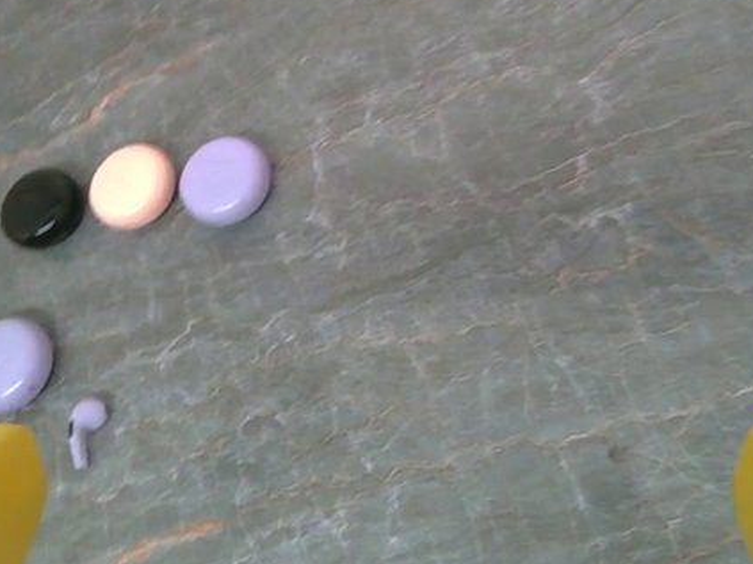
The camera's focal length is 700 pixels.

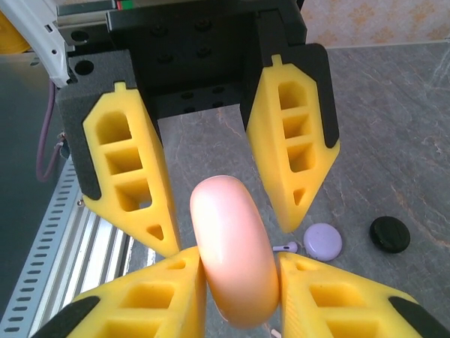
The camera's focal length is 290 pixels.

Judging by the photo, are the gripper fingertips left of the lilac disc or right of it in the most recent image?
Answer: left
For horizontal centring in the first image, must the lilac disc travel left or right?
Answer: right
